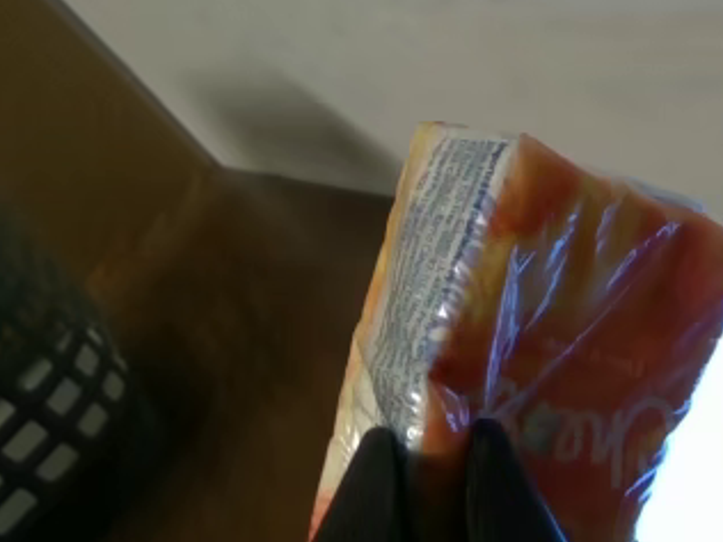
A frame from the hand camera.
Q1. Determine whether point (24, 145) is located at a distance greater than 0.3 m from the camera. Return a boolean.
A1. true

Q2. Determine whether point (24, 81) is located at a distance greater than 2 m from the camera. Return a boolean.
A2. false

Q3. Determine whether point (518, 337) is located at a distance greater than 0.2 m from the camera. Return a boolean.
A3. false

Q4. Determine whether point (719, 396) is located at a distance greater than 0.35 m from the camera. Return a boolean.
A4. false

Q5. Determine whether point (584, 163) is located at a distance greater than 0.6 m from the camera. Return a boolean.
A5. false

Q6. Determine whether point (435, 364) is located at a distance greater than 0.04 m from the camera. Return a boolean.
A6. true

